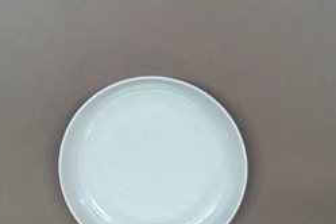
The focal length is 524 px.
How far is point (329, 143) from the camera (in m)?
0.56
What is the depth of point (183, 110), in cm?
55.4
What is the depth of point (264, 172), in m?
0.56
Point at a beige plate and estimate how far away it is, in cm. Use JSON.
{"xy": [151, 169], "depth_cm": 56.9}
